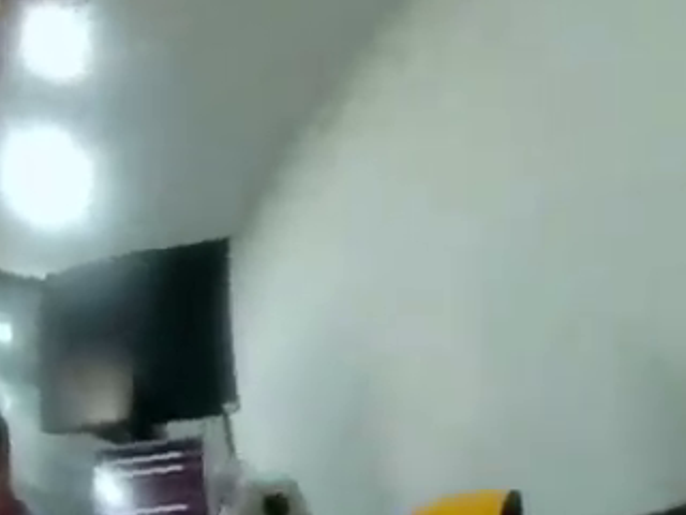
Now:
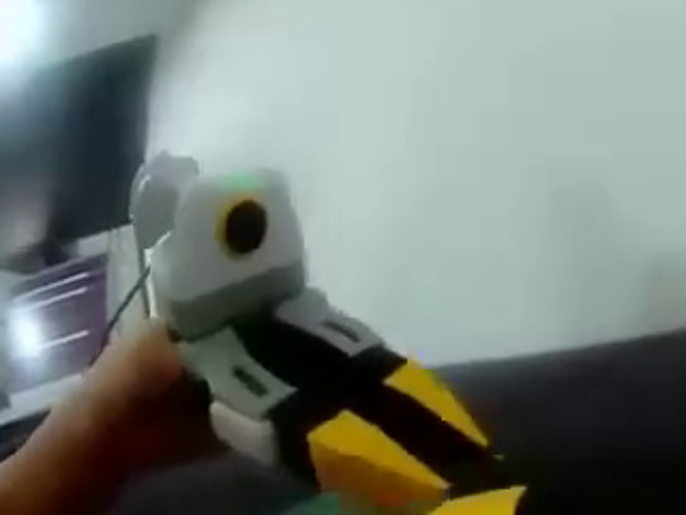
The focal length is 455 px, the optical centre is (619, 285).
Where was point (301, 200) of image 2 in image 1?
[384, 387]
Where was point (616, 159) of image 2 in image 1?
[681, 318]
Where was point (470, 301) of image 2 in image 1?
[565, 471]
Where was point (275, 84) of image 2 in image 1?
[342, 277]
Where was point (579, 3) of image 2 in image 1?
[616, 174]
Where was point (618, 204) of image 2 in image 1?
out of view
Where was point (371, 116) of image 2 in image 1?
[443, 306]
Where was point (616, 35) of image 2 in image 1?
[656, 199]
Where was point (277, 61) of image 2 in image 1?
[341, 254]
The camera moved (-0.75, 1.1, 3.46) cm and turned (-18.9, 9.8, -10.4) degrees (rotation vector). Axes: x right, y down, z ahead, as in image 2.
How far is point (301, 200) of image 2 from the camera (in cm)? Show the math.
Match in image 1: (384, 387)
Lens distortion: too large to triangulate
Depth by eye ≈ 83.4 cm
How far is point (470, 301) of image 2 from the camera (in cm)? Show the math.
Match in image 1: (565, 471)
Lens distortion: too large to triangulate
Depth by eye ≈ 72.6 cm
